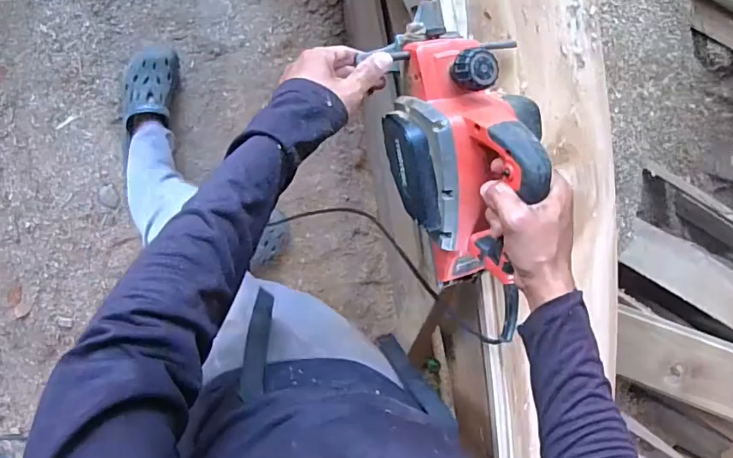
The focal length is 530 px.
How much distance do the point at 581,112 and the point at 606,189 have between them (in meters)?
0.117

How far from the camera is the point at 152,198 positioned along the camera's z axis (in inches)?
31.84

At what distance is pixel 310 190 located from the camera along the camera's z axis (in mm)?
1326

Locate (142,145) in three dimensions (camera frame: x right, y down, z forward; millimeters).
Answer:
(-437, -171, 957)

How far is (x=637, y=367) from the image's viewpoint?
1306mm

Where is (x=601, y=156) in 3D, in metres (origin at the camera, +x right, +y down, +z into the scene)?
(0.311, -0.103, 0.651)

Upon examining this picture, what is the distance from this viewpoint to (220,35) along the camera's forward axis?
1.120 m

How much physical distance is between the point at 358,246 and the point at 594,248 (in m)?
0.807

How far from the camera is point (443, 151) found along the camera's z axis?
478mm

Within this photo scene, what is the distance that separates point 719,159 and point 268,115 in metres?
1.698

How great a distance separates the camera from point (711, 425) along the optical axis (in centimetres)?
138.0

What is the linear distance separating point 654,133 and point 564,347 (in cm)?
137.8

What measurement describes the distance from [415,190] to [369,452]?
0.255 m

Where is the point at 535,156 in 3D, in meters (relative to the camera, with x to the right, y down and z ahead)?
(0.143, -0.064, 0.431)

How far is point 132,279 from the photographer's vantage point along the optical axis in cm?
33.6

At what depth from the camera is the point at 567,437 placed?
0.398m

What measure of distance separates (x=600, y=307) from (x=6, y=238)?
1.303m

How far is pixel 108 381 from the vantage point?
27.9 cm
